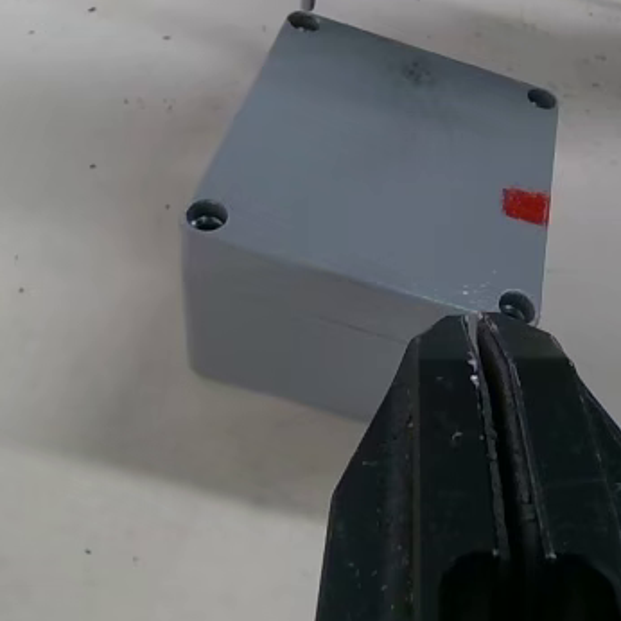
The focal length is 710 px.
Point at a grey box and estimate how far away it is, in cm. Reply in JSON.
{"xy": [282, 338], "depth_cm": 15.3}
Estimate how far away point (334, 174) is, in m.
0.148
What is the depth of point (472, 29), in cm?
28.6
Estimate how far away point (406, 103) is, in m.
0.167
